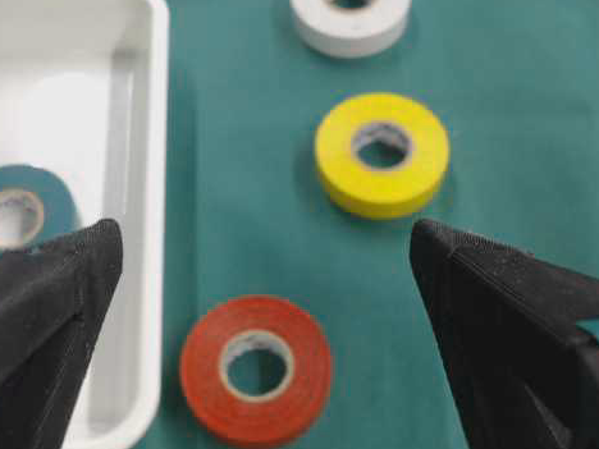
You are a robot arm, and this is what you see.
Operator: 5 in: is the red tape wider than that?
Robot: no
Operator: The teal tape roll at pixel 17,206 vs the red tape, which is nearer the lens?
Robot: Depth-wise, of the teal tape roll at pixel 17,206 and the red tape, the nearer is the red tape.
